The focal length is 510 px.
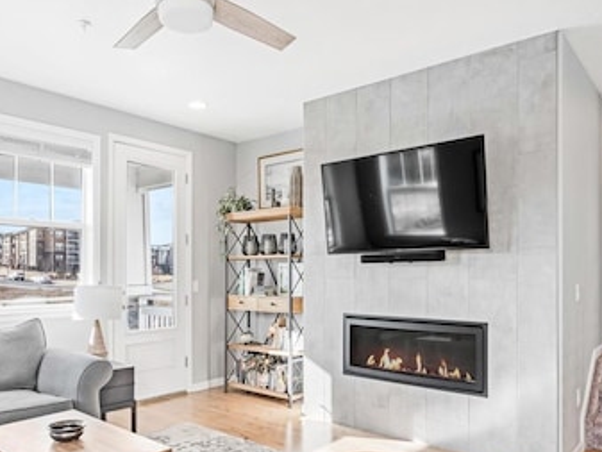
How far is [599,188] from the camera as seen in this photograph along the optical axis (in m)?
4.15

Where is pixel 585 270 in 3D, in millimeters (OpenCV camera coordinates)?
(2002, 331, 3668)

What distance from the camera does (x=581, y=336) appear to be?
355 cm

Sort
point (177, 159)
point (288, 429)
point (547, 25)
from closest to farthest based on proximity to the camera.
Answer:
point (547, 25), point (288, 429), point (177, 159)

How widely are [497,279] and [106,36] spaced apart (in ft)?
9.34

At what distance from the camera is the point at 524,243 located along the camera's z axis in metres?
3.20

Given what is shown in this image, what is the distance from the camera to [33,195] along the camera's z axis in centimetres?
400

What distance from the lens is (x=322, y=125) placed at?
429cm

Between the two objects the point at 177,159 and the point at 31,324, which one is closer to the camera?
the point at 31,324

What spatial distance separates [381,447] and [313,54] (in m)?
2.69

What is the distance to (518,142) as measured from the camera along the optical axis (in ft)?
10.7

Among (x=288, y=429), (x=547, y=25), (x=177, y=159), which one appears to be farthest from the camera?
(x=177, y=159)

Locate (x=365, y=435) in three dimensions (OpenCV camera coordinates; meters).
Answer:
(0.48, 1.57, 3.69)

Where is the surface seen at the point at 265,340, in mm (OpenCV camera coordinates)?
(-373, 1193, 5174)

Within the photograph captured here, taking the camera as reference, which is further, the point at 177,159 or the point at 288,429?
the point at 177,159

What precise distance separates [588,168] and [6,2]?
379 cm

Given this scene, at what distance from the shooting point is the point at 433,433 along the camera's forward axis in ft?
11.4

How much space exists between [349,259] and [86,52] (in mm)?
2337

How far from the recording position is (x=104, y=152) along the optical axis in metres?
4.44

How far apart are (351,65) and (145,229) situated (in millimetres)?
2415

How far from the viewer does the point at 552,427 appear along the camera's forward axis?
299 centimetres

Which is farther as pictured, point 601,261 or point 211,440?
point 601,261

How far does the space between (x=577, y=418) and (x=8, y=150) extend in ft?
14.8
